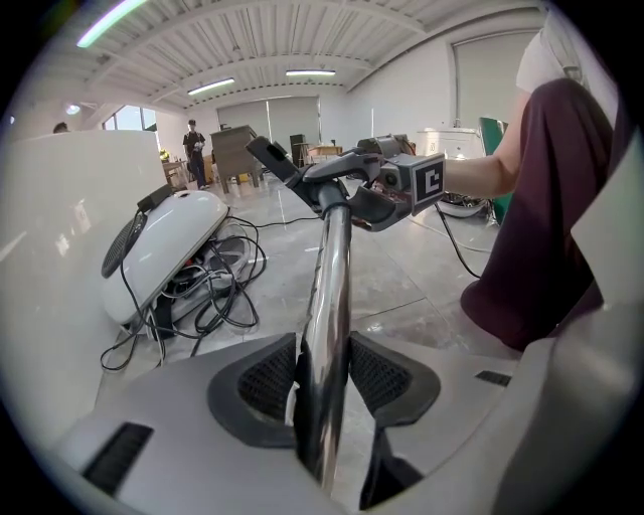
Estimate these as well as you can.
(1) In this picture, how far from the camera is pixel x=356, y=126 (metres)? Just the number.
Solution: 3.904
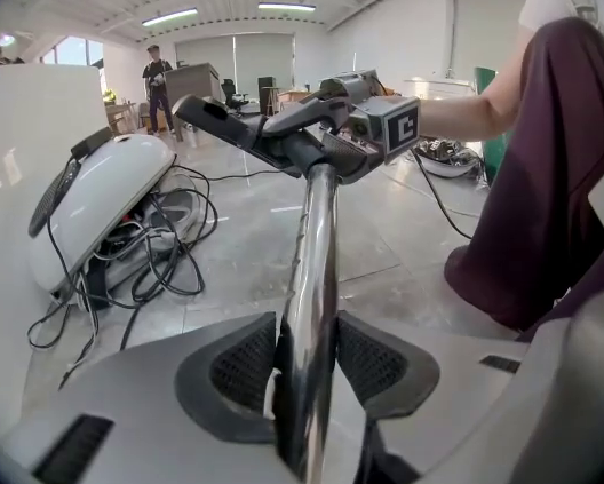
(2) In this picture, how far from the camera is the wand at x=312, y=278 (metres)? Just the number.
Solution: 0.104
